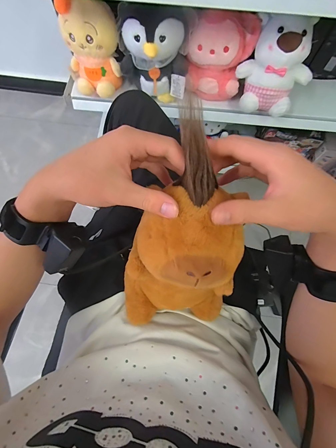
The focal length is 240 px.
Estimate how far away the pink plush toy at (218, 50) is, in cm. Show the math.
Opposite edges: (221, 9), (221, 101)
Physical size ~ 24.7 cm
Apparent size = 101 - 9 = 92 px
Distance from the camera = focal length * physical size / apparent size = 240 * 24.7 / 92 = 64.4 cm
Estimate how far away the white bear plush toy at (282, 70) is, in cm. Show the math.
Opposite edges: (277, 14), (277, 116)
Physical size ~ 26.0 cm
Apparent size = 116 - 14 = 102 px
Distance from the camera = focal length * physical size / apparent size = 240 * 26.0 / 102 = 61.2 cm
